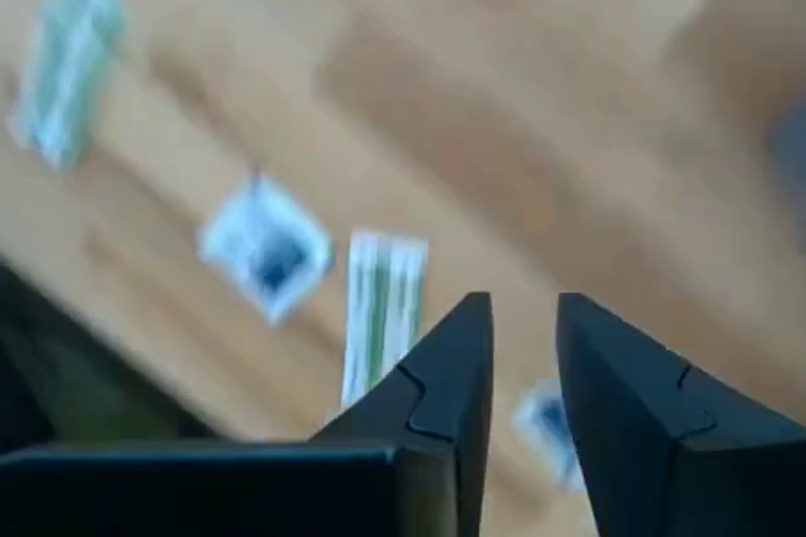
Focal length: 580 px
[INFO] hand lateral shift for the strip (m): left by 0.062
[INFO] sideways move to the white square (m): left by 0.111
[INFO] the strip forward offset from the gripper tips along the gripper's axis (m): 0.152
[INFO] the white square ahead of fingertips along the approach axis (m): 0.160
